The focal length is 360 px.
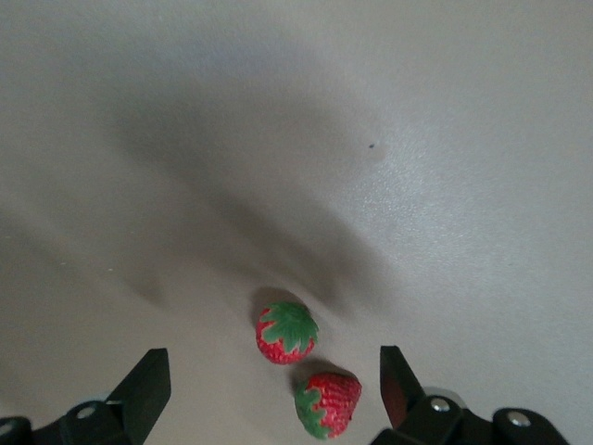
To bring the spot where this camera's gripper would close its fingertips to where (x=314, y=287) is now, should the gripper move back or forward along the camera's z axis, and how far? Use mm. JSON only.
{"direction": "forward", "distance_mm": 28}

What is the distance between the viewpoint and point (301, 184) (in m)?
0.179

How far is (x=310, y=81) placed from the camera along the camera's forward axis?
0.168 m

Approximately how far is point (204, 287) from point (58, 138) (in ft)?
0.347

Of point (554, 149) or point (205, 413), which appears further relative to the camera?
point (205, 413)

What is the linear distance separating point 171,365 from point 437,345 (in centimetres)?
15.0

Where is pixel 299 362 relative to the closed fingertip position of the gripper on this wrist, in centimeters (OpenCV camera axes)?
(1.1, 1.9, 3.9)

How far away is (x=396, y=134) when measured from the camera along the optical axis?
172 mm

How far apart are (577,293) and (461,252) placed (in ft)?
0.212

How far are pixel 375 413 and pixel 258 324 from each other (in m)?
0.091

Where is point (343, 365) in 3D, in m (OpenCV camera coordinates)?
(0.025, 0.080, 0.201)

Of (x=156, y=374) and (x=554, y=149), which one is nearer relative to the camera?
(x=156, y=374)

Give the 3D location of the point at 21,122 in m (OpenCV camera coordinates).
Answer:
(-0.139, -0.051, 0.178)

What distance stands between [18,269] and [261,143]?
15.3cm

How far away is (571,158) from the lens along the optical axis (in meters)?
0.169

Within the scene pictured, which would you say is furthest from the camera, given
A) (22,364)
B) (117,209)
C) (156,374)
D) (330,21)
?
(22,364)

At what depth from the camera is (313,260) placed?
0.188 metres

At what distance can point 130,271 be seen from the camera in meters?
0.194

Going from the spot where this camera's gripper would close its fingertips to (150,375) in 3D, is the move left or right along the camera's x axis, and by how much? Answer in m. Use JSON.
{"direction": "left", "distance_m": 0.044}

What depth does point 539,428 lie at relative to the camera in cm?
9.1

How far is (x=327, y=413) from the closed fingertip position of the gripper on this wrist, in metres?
0.047

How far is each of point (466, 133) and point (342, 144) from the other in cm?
5.9

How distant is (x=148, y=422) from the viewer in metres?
0.129

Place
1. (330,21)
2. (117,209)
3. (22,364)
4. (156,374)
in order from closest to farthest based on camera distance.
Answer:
(156,374), (330,21), (117,209), (22,364)

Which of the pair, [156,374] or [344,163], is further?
[344,163]

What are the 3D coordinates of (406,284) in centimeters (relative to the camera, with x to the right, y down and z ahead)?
(5.6, 3.2, 18.8)

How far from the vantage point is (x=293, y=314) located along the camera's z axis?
18.3 cm
